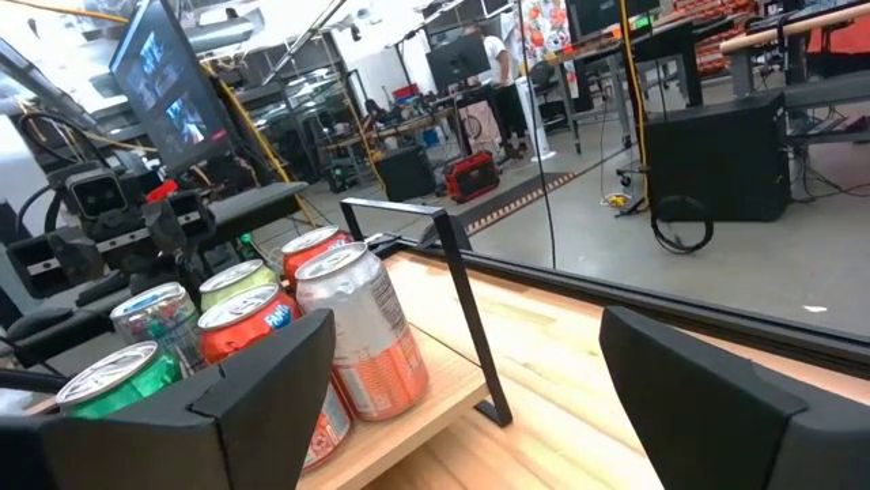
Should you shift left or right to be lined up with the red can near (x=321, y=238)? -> left
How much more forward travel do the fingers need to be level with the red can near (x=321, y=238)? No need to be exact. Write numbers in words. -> twenty-seven centimetres
